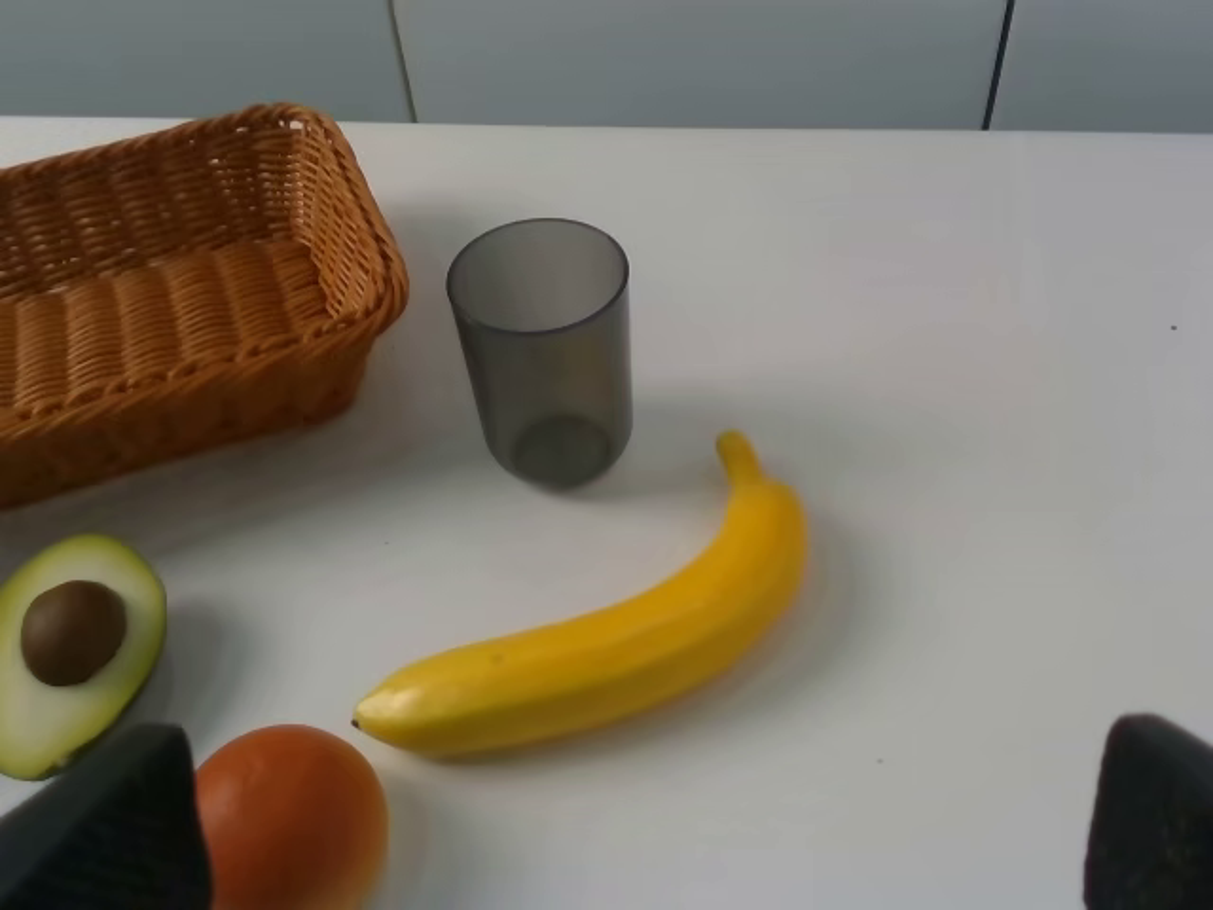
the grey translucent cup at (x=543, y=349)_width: 6.4 cm
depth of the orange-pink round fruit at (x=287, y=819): 34.4 cm
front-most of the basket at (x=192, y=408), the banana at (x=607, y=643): the banana
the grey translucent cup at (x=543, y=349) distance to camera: 41.5 cm
